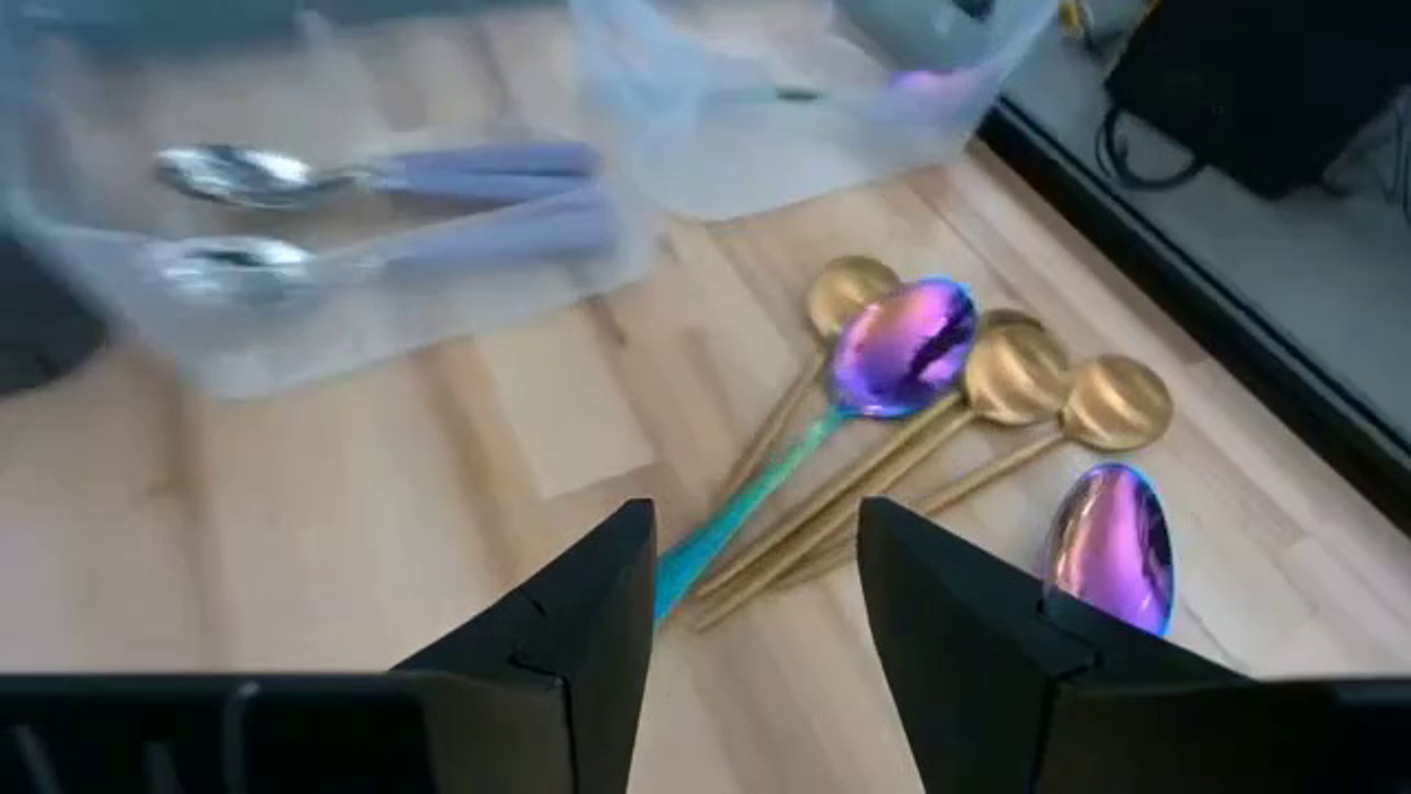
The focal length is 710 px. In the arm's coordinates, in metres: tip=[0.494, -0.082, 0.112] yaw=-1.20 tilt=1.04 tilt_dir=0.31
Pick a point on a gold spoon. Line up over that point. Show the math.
Gold spoon: pixel (1017, 387)
Where the gripper would land: (693, 720)
Gap right in the image ~ 0.120 m
Gap up in the image ~ 0.119 m
Image right, in the arm's axes = (cos(yaw), sin(yaw)) = (cos(-1.20), sin(-1.20)) = (0.362, -0.932)
Image up, in the arm's axes = (-sin(yaw), cos(yaw)) = (0.932, 0.362)
Move = gap right * image right + gap up * image up = 0.120 * (0.362, -0.932) + 0.119 * (0.932, 0.362) = (0.154, -0.069) m
Target = tip + move = (0.494, -0.082) + (0.154, -0.069) = (0.648, -0.151) m
Length of the move = sqrt(0.154**2 + (-0.069)**2) = 0.169 m
Lined up already (within 0.02 m)? 0.169 >= 0.02, so no
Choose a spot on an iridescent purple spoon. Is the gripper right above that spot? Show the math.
Iridescent purple spoon: pixel (1110, 565)
Where the gripper would land: (693, 720)
Gap right in the image ~ 0.129 m
Gap up in the image ~ 0.045 m
Image right, in the arm's axes = (cos(yaw), sin(yaw)) = (cos(-1.20), sin(-1.20)) = (0.362, -0.932)
Image up, in the arm's axes = (-sin(yaw), cos(yaw)) = (0.932, 0.362)
Move = gap right * image right + gap up * image up = 0.129 * (0.362, -0.932) + 0.045 * (0.932, 0.362) = (0.089, -0.104) m
Target = tip + move = (0.494, -0.082) + (0.089, -0.104) = (0.583, -0.186) m
Length of the move = sqrt(0.089**2 + (-0.104)**2) = 0.137 m
Lined up (within 0.02 m)? 0.137 >= 0.02, so no
